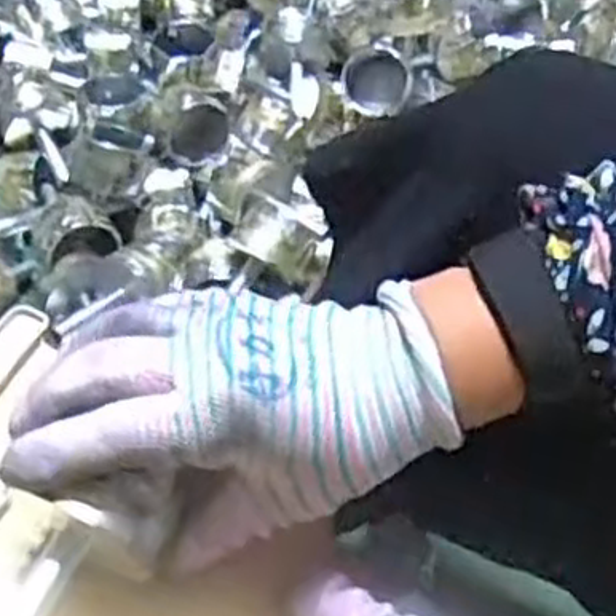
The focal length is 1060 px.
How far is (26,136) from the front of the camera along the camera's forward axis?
0.887 m

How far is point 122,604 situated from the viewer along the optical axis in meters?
0.402

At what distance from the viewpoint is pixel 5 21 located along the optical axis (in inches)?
36.69

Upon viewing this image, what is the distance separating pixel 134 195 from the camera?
86.9cm

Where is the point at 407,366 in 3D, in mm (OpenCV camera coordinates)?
(35, 20, 377)

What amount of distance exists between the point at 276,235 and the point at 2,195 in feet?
0.809

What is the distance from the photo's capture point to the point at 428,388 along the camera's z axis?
1.225 ft

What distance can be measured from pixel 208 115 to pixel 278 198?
103 millimetres

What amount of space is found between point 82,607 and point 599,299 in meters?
0.215

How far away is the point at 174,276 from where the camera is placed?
0.787 meters

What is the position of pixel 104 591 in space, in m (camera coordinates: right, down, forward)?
(-0.074, 0.102, 0.401)

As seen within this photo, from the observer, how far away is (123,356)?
14.48 inches

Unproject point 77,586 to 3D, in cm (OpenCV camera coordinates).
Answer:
(-8.4, 10.0, 39.9)

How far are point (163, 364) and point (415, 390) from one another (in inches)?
3.45

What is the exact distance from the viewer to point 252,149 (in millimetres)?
851

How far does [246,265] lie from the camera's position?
0.812 meters

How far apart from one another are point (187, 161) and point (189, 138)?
0.068ft

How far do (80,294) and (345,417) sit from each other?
493 millimetres
